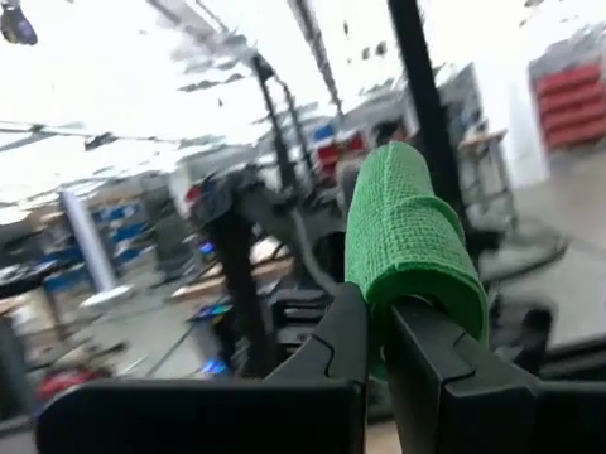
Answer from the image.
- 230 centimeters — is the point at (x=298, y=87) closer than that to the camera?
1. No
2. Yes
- 1
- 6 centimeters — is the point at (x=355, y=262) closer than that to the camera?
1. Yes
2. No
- 2
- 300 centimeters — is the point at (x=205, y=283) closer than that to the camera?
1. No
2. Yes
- 2
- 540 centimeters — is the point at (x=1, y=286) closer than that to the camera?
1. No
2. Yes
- 2
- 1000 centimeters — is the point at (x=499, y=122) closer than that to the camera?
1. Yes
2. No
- 1
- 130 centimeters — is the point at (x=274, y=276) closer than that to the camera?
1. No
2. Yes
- 1
